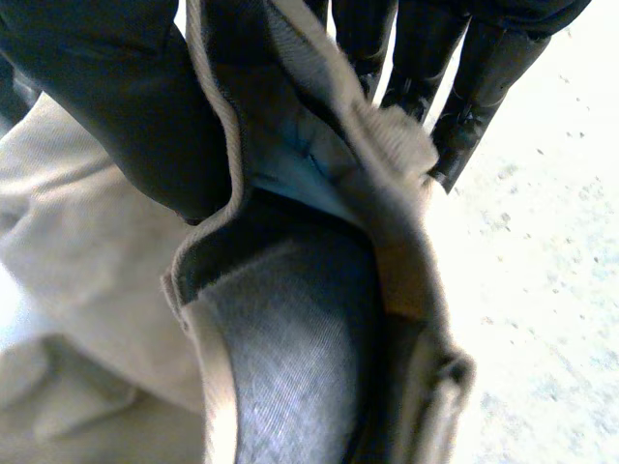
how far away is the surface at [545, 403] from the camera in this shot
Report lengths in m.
0.603 m.
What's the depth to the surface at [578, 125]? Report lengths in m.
0.611 m.
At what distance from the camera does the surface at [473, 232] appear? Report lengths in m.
0.660 m.
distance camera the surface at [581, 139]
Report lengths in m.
0.608 m.
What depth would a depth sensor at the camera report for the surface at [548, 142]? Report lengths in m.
0.625 m.
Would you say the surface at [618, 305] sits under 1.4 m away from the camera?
Yes.
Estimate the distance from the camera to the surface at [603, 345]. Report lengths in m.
0.580 m.
